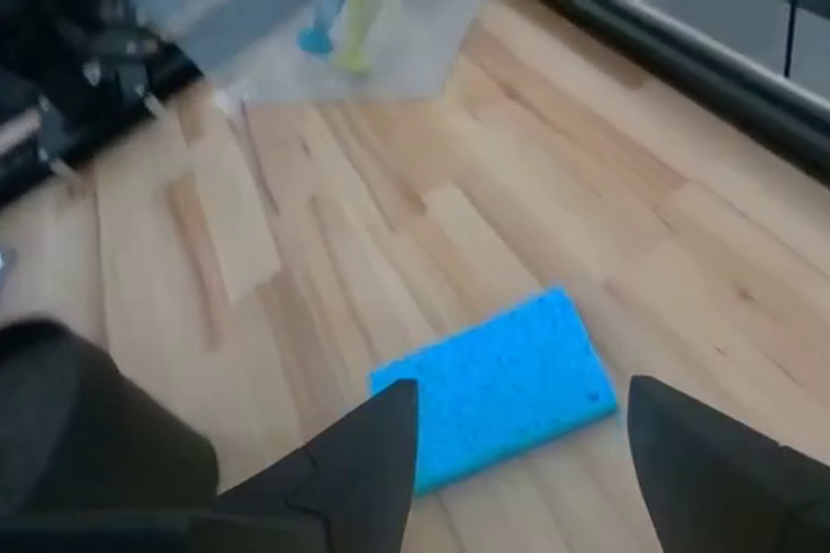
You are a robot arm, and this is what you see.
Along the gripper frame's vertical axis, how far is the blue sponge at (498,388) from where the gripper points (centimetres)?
down: 6 centimetres

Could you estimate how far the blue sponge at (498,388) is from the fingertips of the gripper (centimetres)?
~13 centimetres

